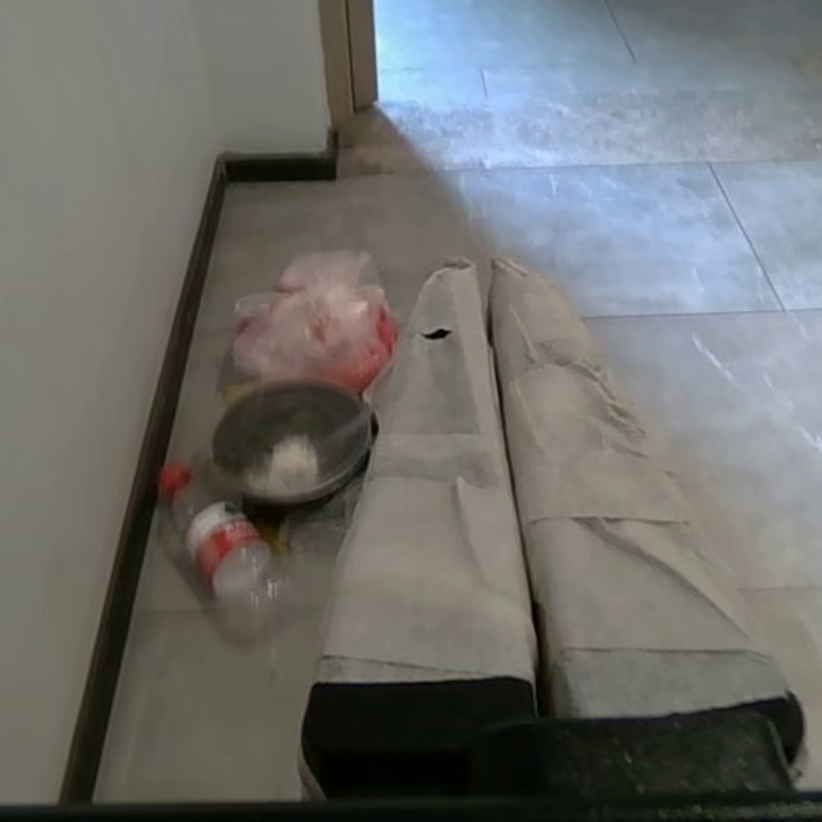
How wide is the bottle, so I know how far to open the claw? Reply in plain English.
It's about 6.4 cm across.
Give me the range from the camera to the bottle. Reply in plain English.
It's 85.0 cm away.
